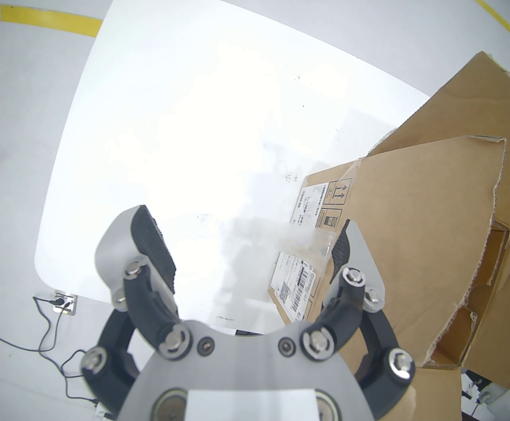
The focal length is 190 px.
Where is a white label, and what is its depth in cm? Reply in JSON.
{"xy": [293, 278], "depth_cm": 28.3}
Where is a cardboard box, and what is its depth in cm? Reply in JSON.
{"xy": [427, 199], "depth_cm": 12.4}
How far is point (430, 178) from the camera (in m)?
0.12
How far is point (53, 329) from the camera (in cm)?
83.9
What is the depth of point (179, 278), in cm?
34.8
